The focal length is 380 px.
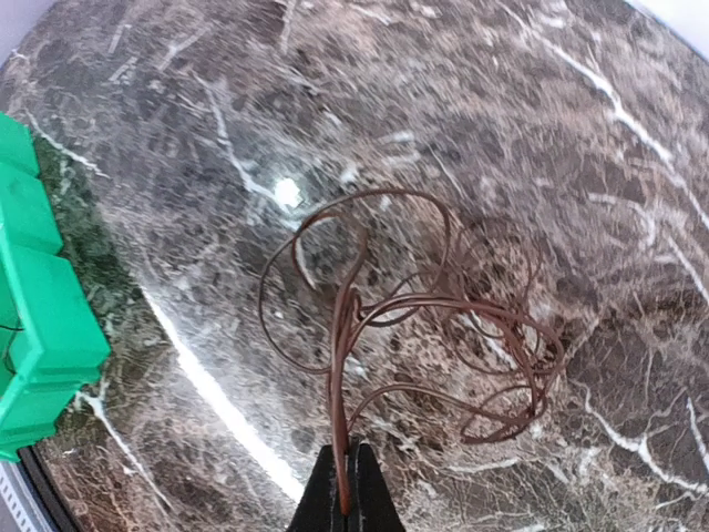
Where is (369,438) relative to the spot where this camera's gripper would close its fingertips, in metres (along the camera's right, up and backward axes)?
(0.015, -0.049, -0.114)

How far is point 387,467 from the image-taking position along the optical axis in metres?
0.202

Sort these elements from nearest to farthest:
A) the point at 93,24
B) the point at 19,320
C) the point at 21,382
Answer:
the point at 21,382, the point at 19,320, the point at 93,24

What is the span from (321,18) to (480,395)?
0.311 meters

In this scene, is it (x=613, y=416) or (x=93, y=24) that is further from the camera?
(x=93, y=24)

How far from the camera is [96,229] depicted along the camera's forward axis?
0.919ft

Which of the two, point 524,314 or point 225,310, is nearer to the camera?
point 524,314

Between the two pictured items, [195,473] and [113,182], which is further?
[113,182]

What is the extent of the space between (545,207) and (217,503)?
0.291 metres

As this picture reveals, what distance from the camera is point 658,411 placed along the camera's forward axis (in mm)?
172

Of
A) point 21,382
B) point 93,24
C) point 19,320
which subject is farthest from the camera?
point 93,24

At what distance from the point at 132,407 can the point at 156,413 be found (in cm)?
2.5

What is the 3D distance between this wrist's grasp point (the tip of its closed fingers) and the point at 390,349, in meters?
0.125

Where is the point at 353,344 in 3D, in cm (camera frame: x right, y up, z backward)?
(0.6, -4.5, -22.1)

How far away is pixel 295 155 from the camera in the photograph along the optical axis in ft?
0.831

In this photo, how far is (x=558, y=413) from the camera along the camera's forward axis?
0.617 feet

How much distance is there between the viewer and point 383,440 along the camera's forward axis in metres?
0.206

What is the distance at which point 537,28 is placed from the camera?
23.8cm

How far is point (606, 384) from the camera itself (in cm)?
18.5

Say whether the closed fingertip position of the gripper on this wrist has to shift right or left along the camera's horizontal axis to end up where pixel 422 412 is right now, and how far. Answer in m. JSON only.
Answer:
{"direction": "right", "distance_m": 0.045}

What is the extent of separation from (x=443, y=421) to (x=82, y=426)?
285 mm

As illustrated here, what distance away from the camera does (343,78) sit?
0.259 m

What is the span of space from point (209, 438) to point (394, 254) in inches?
6.73

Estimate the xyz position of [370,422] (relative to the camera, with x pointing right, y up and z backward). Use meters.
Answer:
(0.015, -0.091, -0.209)

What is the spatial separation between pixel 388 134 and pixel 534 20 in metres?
0.171

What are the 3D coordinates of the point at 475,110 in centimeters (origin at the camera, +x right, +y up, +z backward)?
(9.0, 10.7, -23.4)

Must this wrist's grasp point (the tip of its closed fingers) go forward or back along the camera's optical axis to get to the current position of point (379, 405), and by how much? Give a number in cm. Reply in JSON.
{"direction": "forward", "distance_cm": 11.7}
